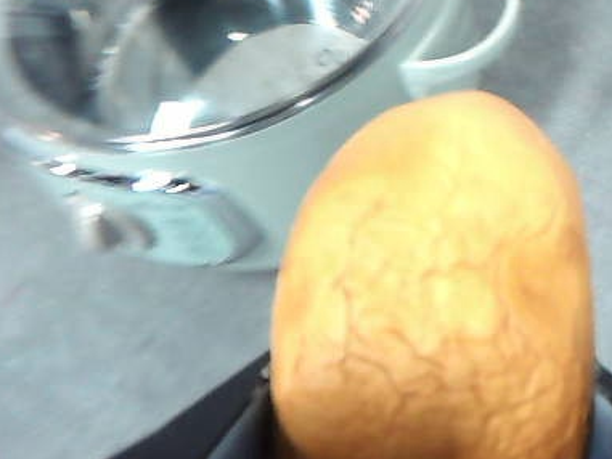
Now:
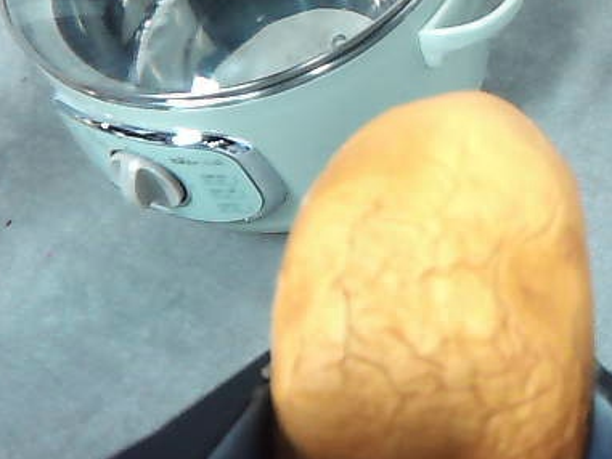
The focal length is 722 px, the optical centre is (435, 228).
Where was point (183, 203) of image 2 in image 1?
[150, 246]
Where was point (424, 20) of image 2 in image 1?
[410, 48]
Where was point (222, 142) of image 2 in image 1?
[191, 184]
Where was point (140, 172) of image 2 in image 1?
[102, 216]
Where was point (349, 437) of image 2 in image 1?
moved
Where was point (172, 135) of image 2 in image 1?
[136, 180]
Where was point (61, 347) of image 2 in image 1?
[25, 394]
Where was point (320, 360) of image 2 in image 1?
moved
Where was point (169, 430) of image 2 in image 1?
on the gripper
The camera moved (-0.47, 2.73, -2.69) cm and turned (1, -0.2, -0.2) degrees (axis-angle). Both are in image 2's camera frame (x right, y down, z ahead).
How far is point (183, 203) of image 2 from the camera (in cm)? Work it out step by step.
Same point in image 1: (150, 246)
Lens distortion: small
With the camera's turn undone = (150, 246) rotated by (-1, 0.2, 0.2) degrees = (153, 258)
Parallax in y = 258 - 203 = 55 px
Pixels from centre = 258 - 228 = 30 px
Depth = (focal length * move down - pixels from centre * move ahead) / parallax = (722 * 2.73 - 30 * (-2.69)) / 55 = (1971.06 - (-80.7)) / 55 = 2051.76 / 55 = 37.3 cm
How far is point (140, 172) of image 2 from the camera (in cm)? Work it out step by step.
Same point in image 1: (102, 216)
Lens distortion: small
With the camera's turn undone = (102, 216) rotated by (-1, 0.2, 0.2) degrees = (105, 227)
Parallax in y = 227 - 172 = 55 px
Pixels from centre = 227 - 228 = -1 px
Depth = (focal length * move down - pixels from centre * move ahead) / parallax = (722 * 2.73 - (-1) * (-2.69)) / 55 = (1971.06 - 2.69) / 55 = 1968.37 / 55 = 35.8 cm
